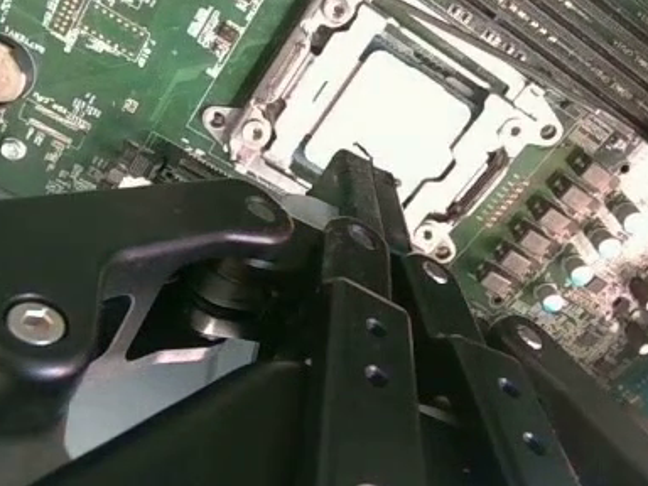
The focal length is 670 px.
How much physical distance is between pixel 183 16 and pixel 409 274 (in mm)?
124

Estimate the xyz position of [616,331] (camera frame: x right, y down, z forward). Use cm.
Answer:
(11.8, 3.6, 27.1)

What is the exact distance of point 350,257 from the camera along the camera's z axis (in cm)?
11.4

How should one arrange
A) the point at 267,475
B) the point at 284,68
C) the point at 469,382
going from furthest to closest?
the point at 284,68, the point at 469,382, the point at 267,475

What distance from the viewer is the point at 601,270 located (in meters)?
0.26

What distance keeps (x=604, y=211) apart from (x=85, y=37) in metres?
0.19

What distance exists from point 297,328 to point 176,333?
0.02 metres

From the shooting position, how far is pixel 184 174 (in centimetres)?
22.2

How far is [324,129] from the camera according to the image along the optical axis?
214 millimetres

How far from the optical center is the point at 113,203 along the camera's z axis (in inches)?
3.68

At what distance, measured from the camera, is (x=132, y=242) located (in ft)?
0.29

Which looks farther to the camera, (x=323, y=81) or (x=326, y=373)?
(x=323, y=81)

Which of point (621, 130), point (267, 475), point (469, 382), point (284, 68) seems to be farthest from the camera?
point (621, 130)

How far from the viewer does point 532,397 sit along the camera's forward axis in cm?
9.4

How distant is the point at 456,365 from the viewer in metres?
0.10

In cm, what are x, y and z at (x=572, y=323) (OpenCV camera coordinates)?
(9.9, 3.2, 26.7)

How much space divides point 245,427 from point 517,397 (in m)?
0.04

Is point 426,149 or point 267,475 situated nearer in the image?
point 267,475

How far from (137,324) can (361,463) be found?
4.3 cm

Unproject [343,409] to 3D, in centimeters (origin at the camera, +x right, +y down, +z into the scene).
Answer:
(0.2, 1.9, 7.5)

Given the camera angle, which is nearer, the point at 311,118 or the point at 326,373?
the point at 326,373

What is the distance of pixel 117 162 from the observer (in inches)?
8.92
